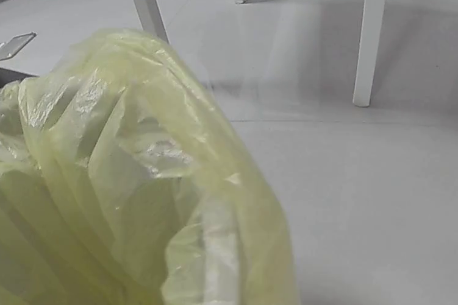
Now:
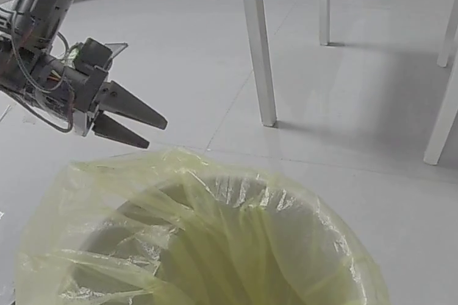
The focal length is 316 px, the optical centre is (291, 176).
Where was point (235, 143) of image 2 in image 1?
hidden
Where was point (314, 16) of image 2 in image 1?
out of view
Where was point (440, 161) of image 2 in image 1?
[372, 102]
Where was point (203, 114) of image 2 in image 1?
hidden
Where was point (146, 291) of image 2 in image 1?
out of view
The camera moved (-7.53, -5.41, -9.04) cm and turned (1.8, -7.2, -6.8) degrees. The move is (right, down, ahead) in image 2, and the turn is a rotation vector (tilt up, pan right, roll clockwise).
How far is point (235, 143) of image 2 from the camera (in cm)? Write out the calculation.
Match in image 1: hidden, so can't triangulate
Depth by eye ≈ 63.0 cm
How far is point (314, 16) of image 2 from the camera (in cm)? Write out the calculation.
Match in image 1: out of view, so can't triangulate
Depth by eye ≈ 100.5 cm
